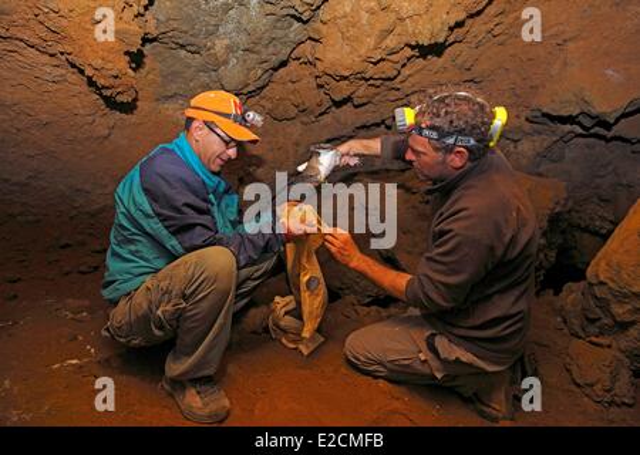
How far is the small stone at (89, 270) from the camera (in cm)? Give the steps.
Endpoints: (77, 271), (100, 267)
Physical span ≈ 18.7 cm
Span in pixels = √((100 − 77)² + (271 − 267)²) = 23 px
Focal length ≈ 510 px
Depth = focal length × physical span / span in pixels = 510 × 18.7 / 23 = 414.7 cm
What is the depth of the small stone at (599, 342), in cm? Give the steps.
Endpoints: (585, 340), (612, 343)
Physical span ≈ 18.3 cm
Span in pixels = √((612 − 585)² + (343 − 340)²) = 27 px
Depth = focal length × physical span / span in pixels = 510 × 18.3 / 27 = 345.7 cm
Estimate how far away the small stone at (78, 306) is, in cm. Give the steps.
Endpoints: (63, 304), (90, 305)
Physical span ≈ 20.1 cm
Span in pixels = √((90 − 63)² + (305 − 304)²) = 27 px
Depth = focal length × physical span / span in pixels = 510 × 20.1 / 27 = 379.7 cm
